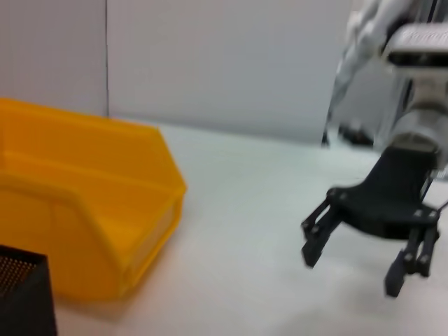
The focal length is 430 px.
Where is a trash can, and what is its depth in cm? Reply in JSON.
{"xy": [85, 232], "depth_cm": 31.4}
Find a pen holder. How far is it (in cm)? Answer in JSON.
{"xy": [24, 295], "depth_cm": 23.0}
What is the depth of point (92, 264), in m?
0.329
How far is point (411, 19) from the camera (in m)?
1.775
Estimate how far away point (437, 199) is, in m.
0.588
